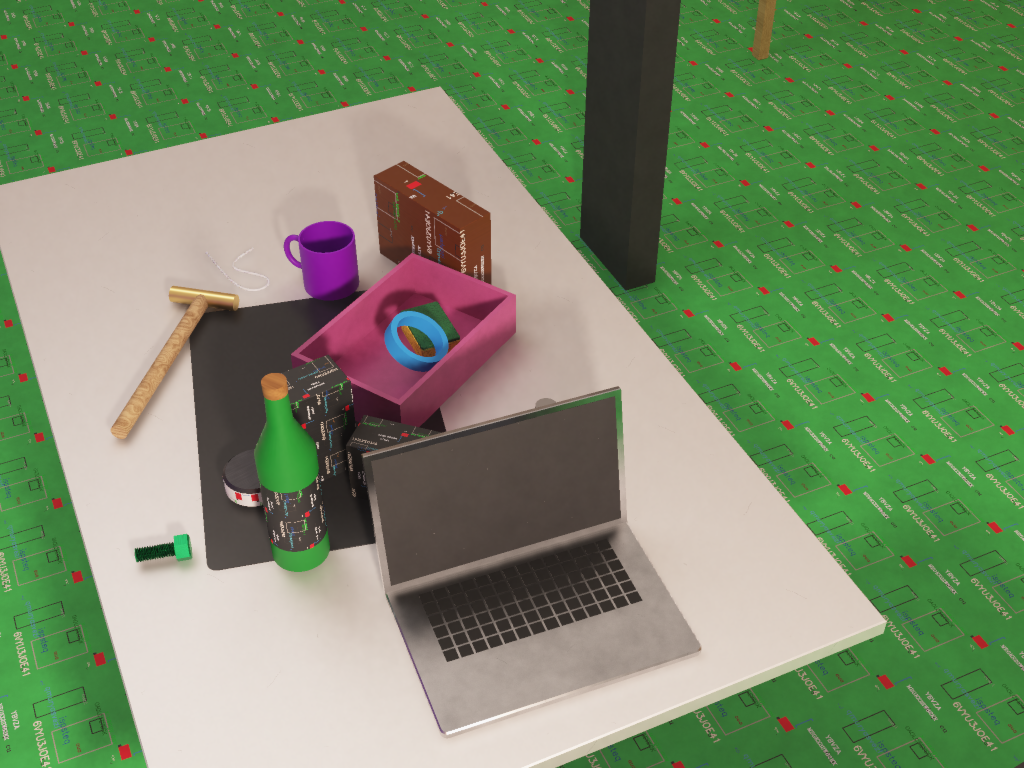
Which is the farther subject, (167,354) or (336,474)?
(167,354)

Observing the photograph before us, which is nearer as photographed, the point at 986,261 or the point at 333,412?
the point at 333,412

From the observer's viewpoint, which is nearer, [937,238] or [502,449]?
[502,449]

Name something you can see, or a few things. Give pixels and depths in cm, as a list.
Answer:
- bolt [167,550]: 172.3 cm
- mug [323,267]: 209.9 cm

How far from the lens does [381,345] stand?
205.5 centimetres

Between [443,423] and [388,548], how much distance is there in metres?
0.320

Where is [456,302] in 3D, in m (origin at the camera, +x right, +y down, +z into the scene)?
(-0.089, -0.131, 2.111)

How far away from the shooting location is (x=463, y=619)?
1.647 m

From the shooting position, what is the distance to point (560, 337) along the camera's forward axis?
2.078 meters

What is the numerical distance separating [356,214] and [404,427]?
67.3 cm

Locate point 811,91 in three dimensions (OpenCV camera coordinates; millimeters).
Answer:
(884, -863, 3875)

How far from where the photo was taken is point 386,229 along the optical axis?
7.184 feet

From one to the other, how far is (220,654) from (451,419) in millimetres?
502

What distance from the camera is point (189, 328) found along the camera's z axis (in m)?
2.061

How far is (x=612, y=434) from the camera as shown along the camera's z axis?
1.696m

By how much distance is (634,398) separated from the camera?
1971 mm

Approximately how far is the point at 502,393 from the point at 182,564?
0.537 meters

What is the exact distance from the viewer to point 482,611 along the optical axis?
1.658 meters
